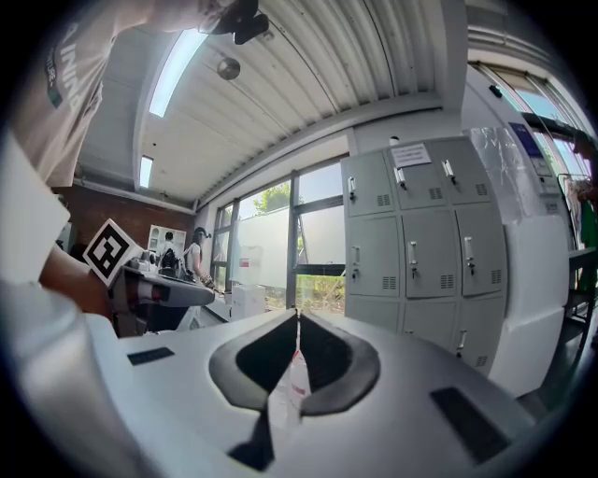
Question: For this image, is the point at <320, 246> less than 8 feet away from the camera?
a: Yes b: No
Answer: a: Yes

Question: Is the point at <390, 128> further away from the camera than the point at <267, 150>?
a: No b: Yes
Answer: a: No

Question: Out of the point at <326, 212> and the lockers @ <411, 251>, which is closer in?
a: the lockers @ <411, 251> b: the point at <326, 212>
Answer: a: the lockers @ <411, 251>

